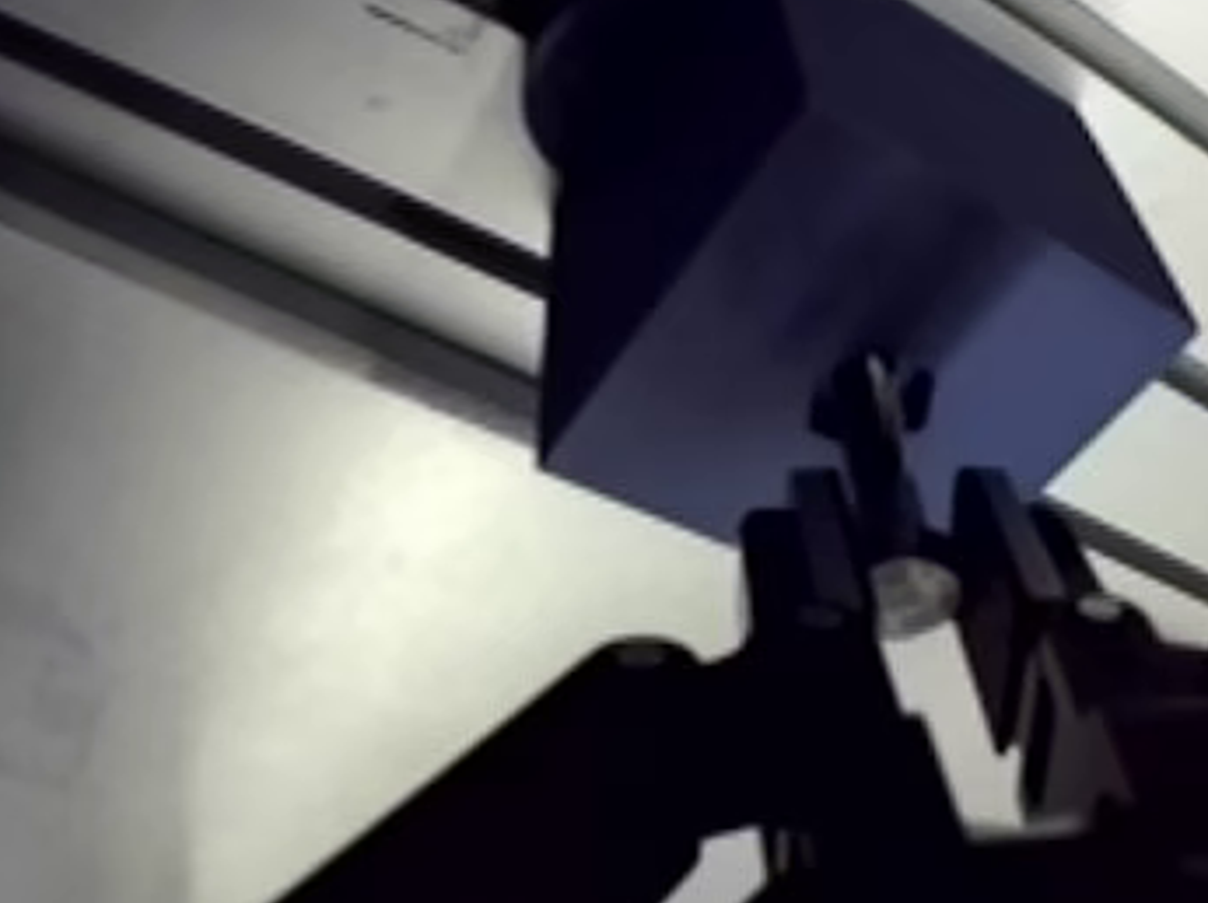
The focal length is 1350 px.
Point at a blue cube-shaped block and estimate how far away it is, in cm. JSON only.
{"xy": [838, 197], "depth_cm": 17.5}
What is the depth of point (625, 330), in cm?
19.2
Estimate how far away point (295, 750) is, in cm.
35.3
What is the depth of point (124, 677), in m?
0.330
